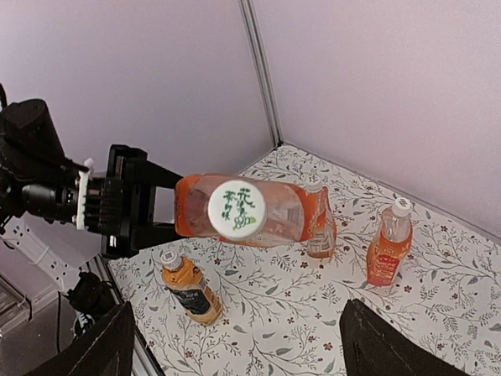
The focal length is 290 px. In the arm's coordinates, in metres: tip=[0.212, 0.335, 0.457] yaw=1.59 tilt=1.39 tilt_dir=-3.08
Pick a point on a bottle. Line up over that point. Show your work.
Bottle: at (185, 279)
Where the gripper would land: below the image
Gap right in the image: about -0.154 m
Gap up in the image: about 0.209 m
Image right, in the arm's axes = (cos(yaw), sin(yaw)) = (cos(1.59), sin(1.59)) = (-0.019, 1.000)
Image up, in the arm's axes = (-sin(yaw), cos(yaw)) = (-1.000, -0.019)
Move = gap right * image right + gap up * image up = -0.154 * (-0.019, 1.000) + 0.209 * (-1.000, -0.019) = (-0.206, -0.158) m
Target = tip + move = (0.212, 0.335) + (-0.206, -0.158) = (0.006, 0.177) m
Length of the move = sqrt((-0.206)^2 + (-0.158)^2) = 0.260 m
Lined up before moving (within 0.02 m)? 0.260 >= 0.02, so no
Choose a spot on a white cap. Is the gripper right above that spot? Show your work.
White cap: at (237, 206)
Where the gripper would land: below the image
Gap right in the image: about 0.002 m
Gap up in the image: about 0.059 m
Image right, in the arm's axes = (cos(yaw), sin(yaw)) = (cos(1.59), sin(1.59)) = (-0.019, 1.000)
Image up, in the arm's axes = (-sin(yaw), cos(yaw)) = (-1.000, -0.019)
Move = gap right * image right + gap up * image up = 0.002 * (-0.019, 1.000) + 0.059 * (-1.000, -0.019) = (-0.059, 0.001) m
Target = tip + move = (0.212, 0.335) + (-0.059, 0.001) = (0.153, 0.336) m
Length of the move = sqrt((-0.059)^2 + 0.001^2) = 0.059 m
Lined up (within 0.02 m)? 0.059 >= 0.02, so no
